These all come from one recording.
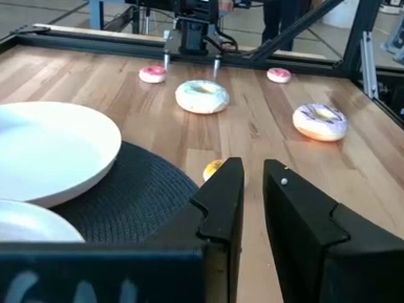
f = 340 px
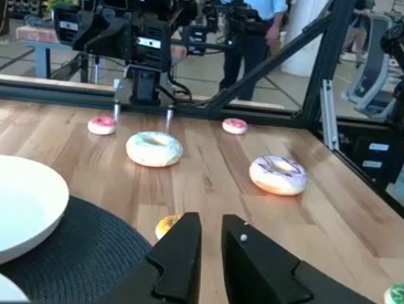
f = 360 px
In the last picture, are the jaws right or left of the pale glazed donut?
left
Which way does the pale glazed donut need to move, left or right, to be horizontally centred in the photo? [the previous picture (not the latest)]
left
